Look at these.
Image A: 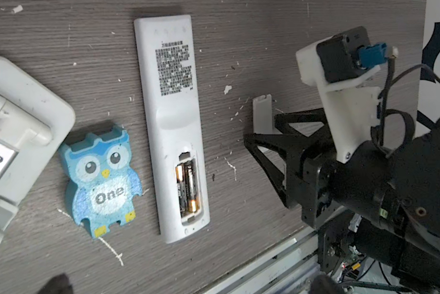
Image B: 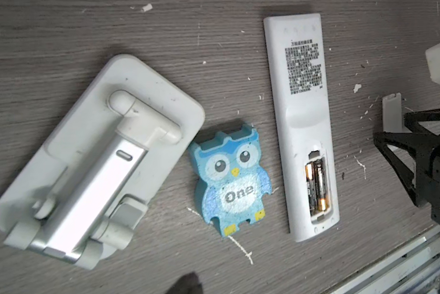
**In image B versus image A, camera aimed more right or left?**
Left

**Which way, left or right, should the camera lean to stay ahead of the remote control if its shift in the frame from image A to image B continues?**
Right

